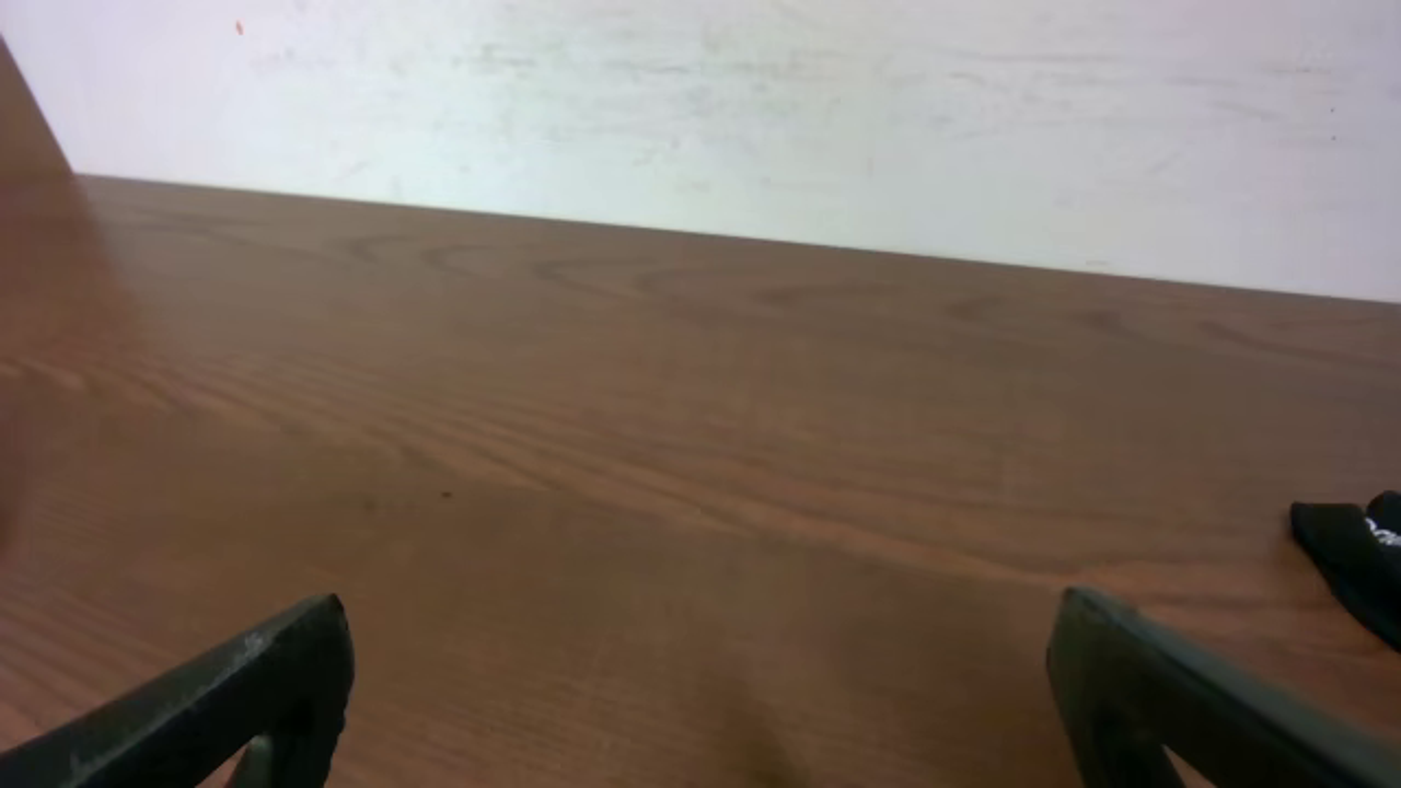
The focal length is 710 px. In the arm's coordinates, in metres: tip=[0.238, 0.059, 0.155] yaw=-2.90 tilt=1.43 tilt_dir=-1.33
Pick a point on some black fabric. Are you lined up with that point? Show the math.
Black fabric: at (1345, 532)
Going straight down, the gripper lands: below the picture
Gap right in the picture ~ 0.287 m
Gap up in the picture ~ 0.174 m
Picture right, in the arm's axes = (cos(yaw), sin(yaw)) = (cos(-2.90), sin(-2.90)) = (-0.971, -0.239)
Picture up, in the arm's axes = (-sin(yaw), cos(yaw)) = (0.239, -0.971)
Move = gap right * picture right + gap up * picture up = 0.287 * (-0.971, -0.239) + 0.174 * (0.239, -0.971) = (-0.237, -0.238) m
Goal = tip + move = (0.238, 0.059) + (-0.237, -0.238) = (0.001, -0.179) m
Length of the move = sqrt((-0.237)**2 + (-0.238)**2) = 0.336 m
Lined up (within 0.02 m)? 0.336 >= 0.02, so no
